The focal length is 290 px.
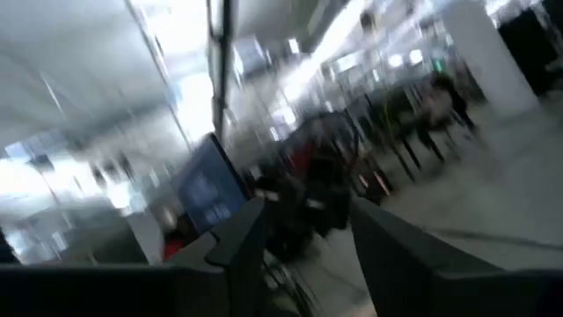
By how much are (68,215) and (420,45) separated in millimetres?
6690

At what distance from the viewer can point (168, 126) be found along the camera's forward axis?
4.151 m

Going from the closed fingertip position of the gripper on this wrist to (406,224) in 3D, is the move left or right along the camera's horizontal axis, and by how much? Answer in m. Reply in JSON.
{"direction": "right", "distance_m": 0.025}

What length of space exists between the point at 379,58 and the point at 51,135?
17.223 ft

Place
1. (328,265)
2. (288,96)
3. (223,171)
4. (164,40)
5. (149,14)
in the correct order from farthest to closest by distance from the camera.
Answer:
(288,96) > (328,265) > (164,40) > (149,14) > (223,171)

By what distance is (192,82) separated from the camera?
3.608 metres

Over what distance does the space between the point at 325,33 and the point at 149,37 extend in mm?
2837

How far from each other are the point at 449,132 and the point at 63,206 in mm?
6613

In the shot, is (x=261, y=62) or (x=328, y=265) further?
(x=261, y=62)

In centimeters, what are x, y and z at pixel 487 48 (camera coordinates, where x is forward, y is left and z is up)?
(537.3, -390.9, 210.3)

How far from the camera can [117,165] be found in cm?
432.6

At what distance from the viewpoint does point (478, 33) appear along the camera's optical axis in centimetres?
539.6

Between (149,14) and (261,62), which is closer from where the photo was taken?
(149,14)

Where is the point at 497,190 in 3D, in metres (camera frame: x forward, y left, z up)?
(3.135, -2.388, -0.340)

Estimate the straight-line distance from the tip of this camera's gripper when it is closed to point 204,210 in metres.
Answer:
1.288

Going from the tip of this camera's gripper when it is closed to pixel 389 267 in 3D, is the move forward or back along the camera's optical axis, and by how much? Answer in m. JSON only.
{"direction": "back", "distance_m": 0.033}

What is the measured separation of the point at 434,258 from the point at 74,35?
317.7cm

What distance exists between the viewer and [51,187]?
12.782 feet

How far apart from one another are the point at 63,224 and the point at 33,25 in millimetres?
3213

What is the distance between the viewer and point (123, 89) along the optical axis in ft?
10.574

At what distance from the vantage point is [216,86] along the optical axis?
294.0 centimetres

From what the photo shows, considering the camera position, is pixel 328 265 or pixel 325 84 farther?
pixel 325 84

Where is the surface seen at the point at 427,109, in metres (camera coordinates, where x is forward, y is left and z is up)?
(5.069, -2.606, 0.894)

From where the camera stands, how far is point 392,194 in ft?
16.566

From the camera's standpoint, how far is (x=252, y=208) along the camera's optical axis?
93 millimetres

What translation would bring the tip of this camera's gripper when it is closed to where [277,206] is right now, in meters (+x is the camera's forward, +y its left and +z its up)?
(0.299, 0.017, -0.048)

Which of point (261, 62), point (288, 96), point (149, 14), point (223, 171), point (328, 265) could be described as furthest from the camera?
point (288, 96)
